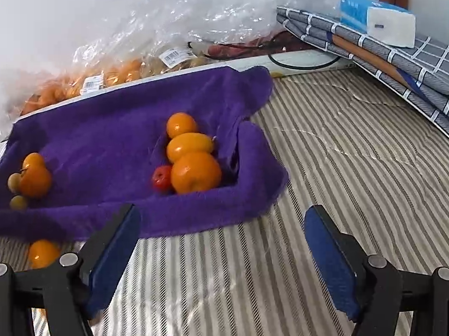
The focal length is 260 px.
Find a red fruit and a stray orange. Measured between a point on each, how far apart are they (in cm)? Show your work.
Red fruit: at (161, 180), depth ≈ 21.6 cm
Stray orange: at (196, 171), depth ≈ 19.9 cm
Offset across the image ≈ 3.3 cm
Depth offset = 21.6 − 19.9 = 1.7 cm
Distance = √(offset across the image² + depth offset²) = √(3.3² + 1.7²) = 3.7 cm
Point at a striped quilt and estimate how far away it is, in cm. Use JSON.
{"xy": [225, 314], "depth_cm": 14.3}
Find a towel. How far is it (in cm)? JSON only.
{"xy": [102, 144], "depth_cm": 30.5}
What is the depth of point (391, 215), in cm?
17.0
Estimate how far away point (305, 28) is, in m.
0.335
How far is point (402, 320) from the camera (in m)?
0.107
